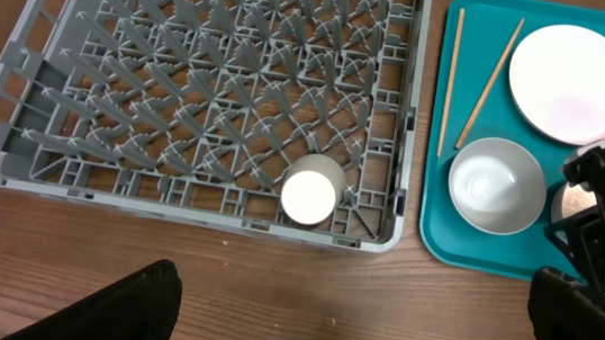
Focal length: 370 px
- Is the teal tray at pixel (511, 256) to the gripper's left or to its right?
= right
- Is the bowl at pixel (496, 179) to the gripper's left or to its right?
= right
- Is the small cup at pixel (314, 186) to the gripper's left or to its right?
= left
- If the end effector travels 13 inches straight along where it's pointed, does it stop short of the small cup at pixel (314, 186)? Return a boolean.
= false
- How much more forward travel do the fingers need to be level with the teal tray at pixel (511, 256) in inches? A rough figure will do. Number only.
= 11
